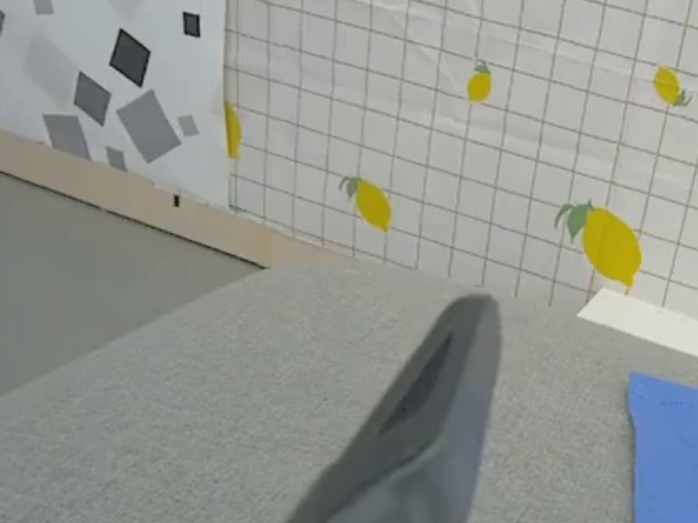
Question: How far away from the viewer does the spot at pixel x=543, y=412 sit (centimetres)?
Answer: 41.4 cm

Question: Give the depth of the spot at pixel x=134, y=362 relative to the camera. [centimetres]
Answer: 46.0 cm

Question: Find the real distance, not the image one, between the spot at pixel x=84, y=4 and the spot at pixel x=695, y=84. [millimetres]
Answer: 924 mm

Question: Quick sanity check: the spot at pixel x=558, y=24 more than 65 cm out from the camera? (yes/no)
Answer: yes

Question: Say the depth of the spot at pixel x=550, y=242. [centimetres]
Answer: 106.7 cm

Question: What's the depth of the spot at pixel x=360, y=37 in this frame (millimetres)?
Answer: 1129 mm

